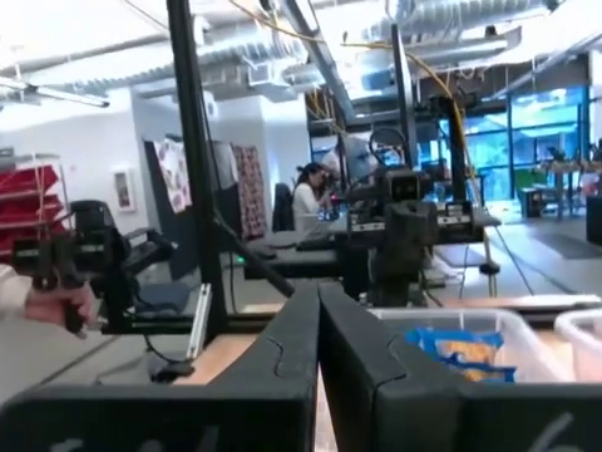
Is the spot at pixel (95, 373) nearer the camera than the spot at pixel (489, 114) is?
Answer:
yes
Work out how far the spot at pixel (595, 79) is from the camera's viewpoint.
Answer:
521 cm
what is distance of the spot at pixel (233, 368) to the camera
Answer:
6 cm
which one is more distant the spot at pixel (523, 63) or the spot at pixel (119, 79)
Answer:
the spot at pixel (523, 63)
